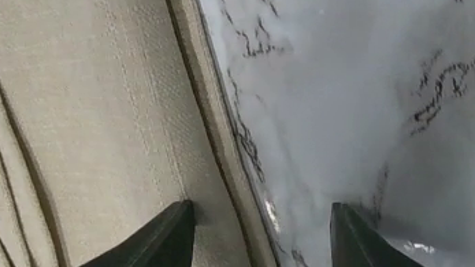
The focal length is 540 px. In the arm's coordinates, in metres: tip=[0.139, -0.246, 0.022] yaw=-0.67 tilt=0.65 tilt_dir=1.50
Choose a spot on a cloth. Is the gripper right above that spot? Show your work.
Cloth: at (32, 96)
Where the gripper would land: (277, 198)
Error right in the picture ≈ -0.087 m
Error up in the picture ≈ 0.024 m
Picture right, in the arm's axes = (cos(yaw), sin(yaw)) = (cos(-0.67), sin(-0.67)) = (0.784, -0.621)
Picture up, in the arm's axes = (-sin(yaw), cos(yaw)) = (0.621, 0.784)
Move = error right * picture right + error up * picture up = -0.087 * (0.784, -0.621) + 0.024 * (0.621, 0.784) = (-0.053, 0.073) m
New position = tip + move = (0.139, -0.246) + (-0.053, 0.073) = (0.086, -0.173) m
Length of the move = sqrt((-0.053)^2 + 0.073^2) = 0.090 m
Lined up (within 0.02 m)? 0.090 >= 0.02, so no
